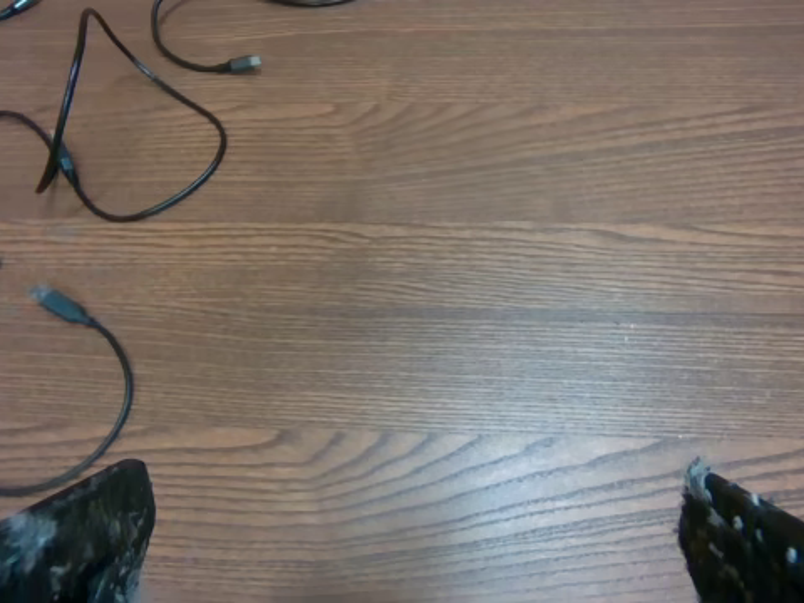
Q: Is the small plug seen at (47,295) right of the gripper or left of it?
A: Left.
Q: What advance is still needed to bring the fingertips level with the small plug seen at (47,295) in cm? Don't use digits.
A: Twenty-nine centimetres.
